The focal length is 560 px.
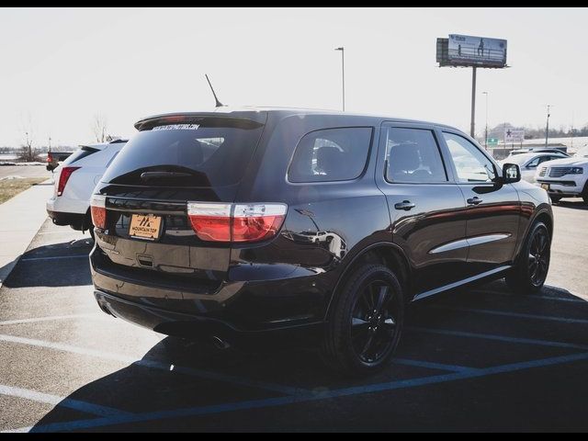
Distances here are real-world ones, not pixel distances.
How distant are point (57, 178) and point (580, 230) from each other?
30.3 ft

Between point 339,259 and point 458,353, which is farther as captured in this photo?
point 458,353

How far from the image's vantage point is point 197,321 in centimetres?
310

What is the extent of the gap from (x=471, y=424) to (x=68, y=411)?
2.29 meters

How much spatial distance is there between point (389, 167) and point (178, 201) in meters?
1.57

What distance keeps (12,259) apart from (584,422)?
24.0ft

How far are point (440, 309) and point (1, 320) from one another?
4053 mm

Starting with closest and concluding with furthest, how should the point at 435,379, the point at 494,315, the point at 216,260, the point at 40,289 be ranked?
the point at 216,260, the point at 435,379, the point at 494,315, the point at 40,289

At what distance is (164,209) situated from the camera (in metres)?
3.22

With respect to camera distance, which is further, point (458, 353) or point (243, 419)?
point (458, 353)

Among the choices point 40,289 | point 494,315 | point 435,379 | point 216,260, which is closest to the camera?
point 216,260

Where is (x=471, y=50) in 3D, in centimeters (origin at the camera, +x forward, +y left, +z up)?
(5562, -1751, 1670)

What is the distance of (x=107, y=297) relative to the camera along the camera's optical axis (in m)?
3.59

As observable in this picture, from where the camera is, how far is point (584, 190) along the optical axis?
50.0 feet

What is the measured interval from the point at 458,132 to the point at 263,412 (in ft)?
9.69

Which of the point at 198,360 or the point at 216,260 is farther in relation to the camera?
the point at 198,360

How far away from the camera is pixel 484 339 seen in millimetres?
4473

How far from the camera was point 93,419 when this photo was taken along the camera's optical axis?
10.4 ft

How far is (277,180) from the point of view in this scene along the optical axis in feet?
10.3

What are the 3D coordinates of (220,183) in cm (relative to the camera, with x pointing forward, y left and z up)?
(310, 40, 20)

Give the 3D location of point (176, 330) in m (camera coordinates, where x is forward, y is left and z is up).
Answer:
(3.19, 0.66, -0.62)

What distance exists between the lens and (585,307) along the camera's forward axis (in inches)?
211

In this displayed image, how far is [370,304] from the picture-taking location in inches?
147
